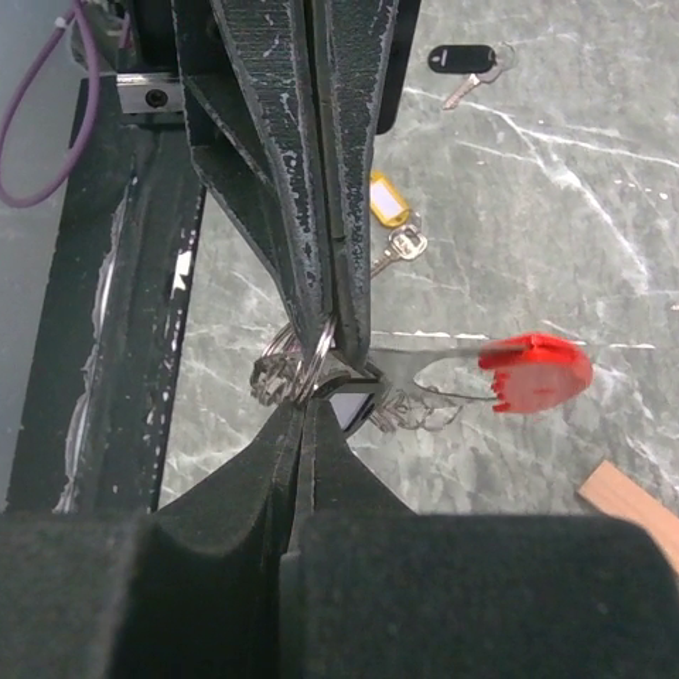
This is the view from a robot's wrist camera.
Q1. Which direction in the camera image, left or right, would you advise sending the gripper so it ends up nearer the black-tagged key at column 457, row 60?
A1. Right.

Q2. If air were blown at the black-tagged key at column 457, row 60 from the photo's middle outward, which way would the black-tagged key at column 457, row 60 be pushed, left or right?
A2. Right.

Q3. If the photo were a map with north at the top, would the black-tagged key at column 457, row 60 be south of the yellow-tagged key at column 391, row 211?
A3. No.

